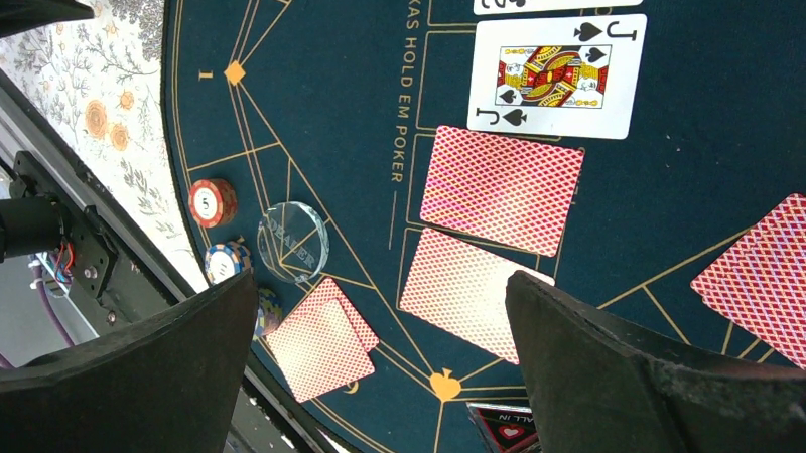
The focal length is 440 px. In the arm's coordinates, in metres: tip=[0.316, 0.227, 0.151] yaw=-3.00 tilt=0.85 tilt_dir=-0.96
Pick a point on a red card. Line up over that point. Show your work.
Red card: pixel (502, 180)
Where the gripper would land: (486, 227)
Offset right in the image: about 0.008 m
Offset up in the image: about 0.029 m
Image right, in the arm's axes = (cos(yaw), sin(yaw)) = (cos(-3.00), sin(-3.00)) = (-0.990, -0.141)
Image up, in the arm's axes = (-sin(yaw), cos(yaw)) = (0.141, -0.990)
Move = offset right * image right + offset up * image up = 0.008 * (-0.990, -0.141) + 0.029 * (0.141, -0.990) = (-0.004, -0.030) m
New position = tip + move = (0.316, 0.227) + (-0.004, -0.030) = (0.312, 0.197) m
Distance to move = sqrt((-0.004)^2 + (-0.030)^2) = 0.030 m
Lined up before moving (within 0.02 m)? 0.030 >= 0.02, so no
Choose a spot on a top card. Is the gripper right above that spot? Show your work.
Top card: pixel (537, 0)
Where the gripper would land: (486, 227)
Offset right in the image: about 0.025 m
Offset up in the image: about 0.129 m
Image right, in the arm's axes = (cos(yaw), sin(yaw)) = (cos(-3.00), sin(-3.00)) = (-0.990, -0.141)
Image up, in the arm's axes = (-sin(yaw), cos(yaw)) = (0.141, -0.990)
Move = offset right * image right + offset up * image up = 0.025 * (-0.990, -0.141) + 0.129 * (0.141, -0.990) = (-0.007, -0.131) m
New position = tip + move = (0.316, 0.227) + (-0.007, -0.131) = (0.309, 0.096) m
Distance to move = sqrt((-0.007)^2 + (-0.131)^2) = 0.131 m
Lined up (within 0.02 m)? 0.131 >= 0.02, so no
